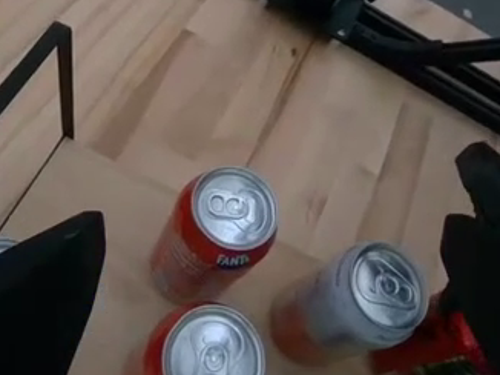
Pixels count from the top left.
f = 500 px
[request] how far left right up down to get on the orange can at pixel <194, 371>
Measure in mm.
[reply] Just 30 millimetres to the left and 133 millimetres down.
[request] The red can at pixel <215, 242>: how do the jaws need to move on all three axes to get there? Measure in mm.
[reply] 21 millimetres to the left, 91 millimetres down and 156 millimetres forward to reach the red can at pixel <215, 242>.
